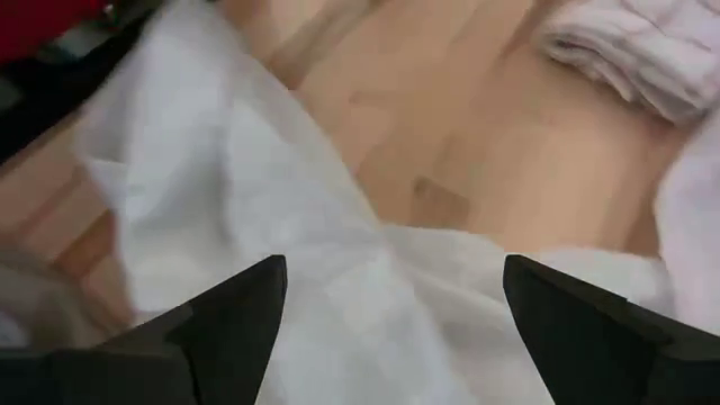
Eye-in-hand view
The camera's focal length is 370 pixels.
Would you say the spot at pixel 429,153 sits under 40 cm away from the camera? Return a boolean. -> True
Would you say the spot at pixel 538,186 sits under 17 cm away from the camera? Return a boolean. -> False
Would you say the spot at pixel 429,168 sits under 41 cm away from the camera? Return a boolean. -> True
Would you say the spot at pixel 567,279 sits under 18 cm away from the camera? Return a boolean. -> True
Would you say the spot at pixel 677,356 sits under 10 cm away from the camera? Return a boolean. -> True
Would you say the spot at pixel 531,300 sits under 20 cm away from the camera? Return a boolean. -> True
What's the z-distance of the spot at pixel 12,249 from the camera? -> 24.6 cm.
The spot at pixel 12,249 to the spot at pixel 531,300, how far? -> 32.1 cm.
